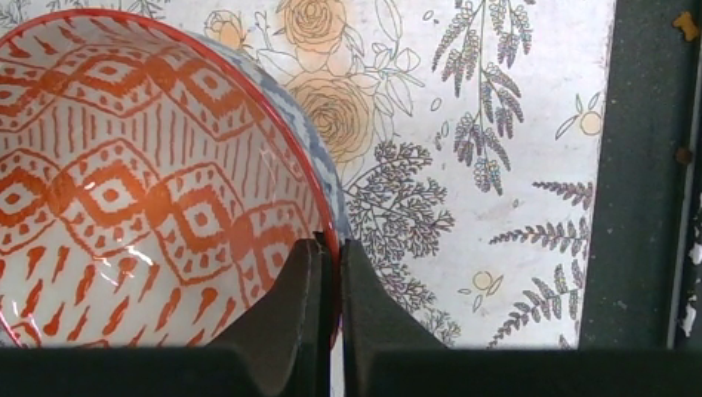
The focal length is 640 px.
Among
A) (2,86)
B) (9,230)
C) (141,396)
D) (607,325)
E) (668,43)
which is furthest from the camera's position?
(607,325)

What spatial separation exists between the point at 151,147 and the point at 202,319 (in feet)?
0.17

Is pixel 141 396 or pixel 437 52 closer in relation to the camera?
pixel 141 396

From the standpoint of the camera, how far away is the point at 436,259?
25.8 centimetres

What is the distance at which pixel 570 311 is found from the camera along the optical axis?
0.25 meters

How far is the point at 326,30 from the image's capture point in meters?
0.26

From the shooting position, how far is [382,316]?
0.317ft

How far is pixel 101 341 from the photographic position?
190 mm

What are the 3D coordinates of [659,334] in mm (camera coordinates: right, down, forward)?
(116, 51, 242)

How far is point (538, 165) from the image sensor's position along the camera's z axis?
243 mm

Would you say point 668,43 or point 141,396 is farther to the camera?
point 668,43

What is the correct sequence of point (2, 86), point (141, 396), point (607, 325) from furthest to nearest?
point (607, 325), point (2, 86), point (141, 396)

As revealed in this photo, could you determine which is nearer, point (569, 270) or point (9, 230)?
point (9, 230)

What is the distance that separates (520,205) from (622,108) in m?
0.05

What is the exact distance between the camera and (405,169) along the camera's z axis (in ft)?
0.84

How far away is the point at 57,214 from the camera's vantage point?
0.19 meters

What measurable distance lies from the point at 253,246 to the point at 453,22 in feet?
0.40

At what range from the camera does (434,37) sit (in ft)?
0.80

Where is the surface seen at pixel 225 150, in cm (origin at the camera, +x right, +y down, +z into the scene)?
(-3.5, -1.4, 17.9)

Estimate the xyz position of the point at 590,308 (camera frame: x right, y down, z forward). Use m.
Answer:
(0.092, 0.042, 0.247)

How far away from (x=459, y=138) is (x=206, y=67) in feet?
0.39

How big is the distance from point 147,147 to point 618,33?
0.555ft

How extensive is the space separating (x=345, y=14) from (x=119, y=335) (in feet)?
0.48
